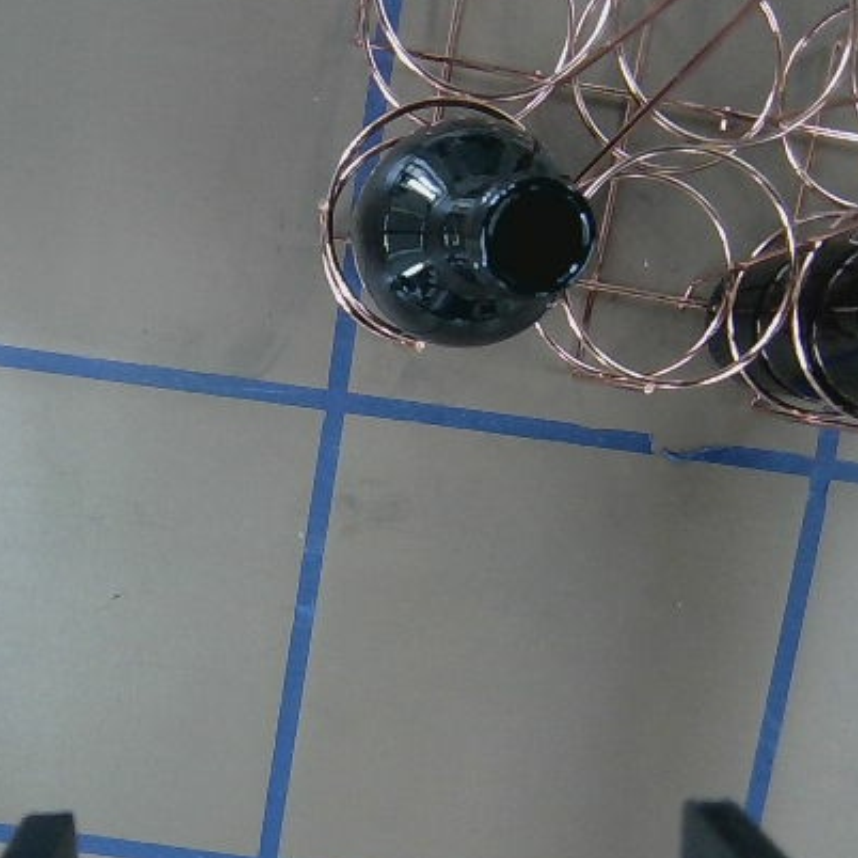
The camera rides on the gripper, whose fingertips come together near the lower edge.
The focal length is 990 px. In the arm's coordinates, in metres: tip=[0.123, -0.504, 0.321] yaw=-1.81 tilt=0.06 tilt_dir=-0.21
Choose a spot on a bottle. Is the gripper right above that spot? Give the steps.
Bottle: pixel (472, 229)
Where the gripper would land: (327, 549)
Error right in the image ≈ 0.029 m
Error up in the image ≈ 0.107 m
Image right, in the arm's axes = (cos(yaw), sin(yaw)) = (cos(-1.81), sin(-1.81)) = (-0.237, -0.972)
Image up, in the arm's axes = (-sin(yaw), cos(yaw)) = (0.972, -0.237)
Move = error right · image right + error up · image up = 0.029 · (-0.237, -0.972) + 0.107 · (0.972, -0.237) = (0.097, -0.054) m
New position = tip + move = (0.123, -0.504) + (0.097, -0.054) = (0.220, -0.558) m
Distance to move = √(0.097² + (-0.054)²) = 0.111 m
Lined up (within 0.02 m)? 0.111 ≥ 0.02, so no
